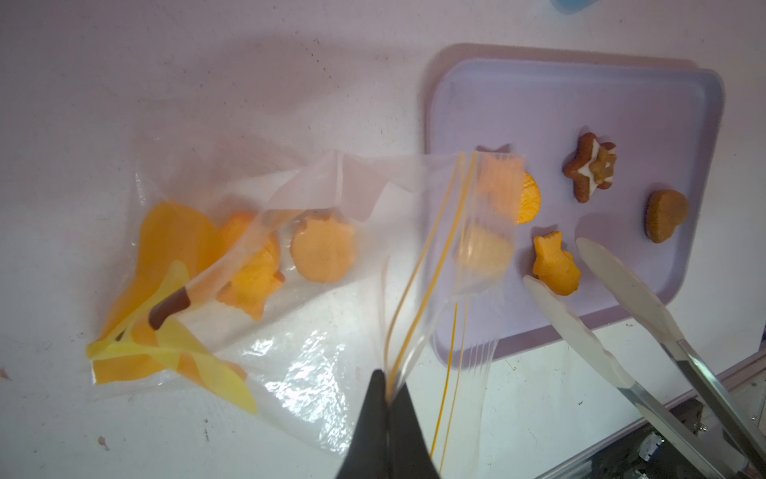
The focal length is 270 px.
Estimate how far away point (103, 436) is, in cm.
16.7
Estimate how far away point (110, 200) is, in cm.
14.2
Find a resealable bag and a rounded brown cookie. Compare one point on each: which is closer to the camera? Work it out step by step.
Resealable bag: pixel (315, 331), depth ≈ 19.0 cm
Rounded brown cookie: pixel (665, 216), depth ≈ 26.9 cm
Compare the depths: 19.0 < 26.9
Closer to the camera: resealable bag
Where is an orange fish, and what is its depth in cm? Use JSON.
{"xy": [252, 274], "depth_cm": 15.4}
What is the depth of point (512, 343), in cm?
25.3
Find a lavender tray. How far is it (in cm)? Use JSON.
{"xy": [581, 91], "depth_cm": 22.0}
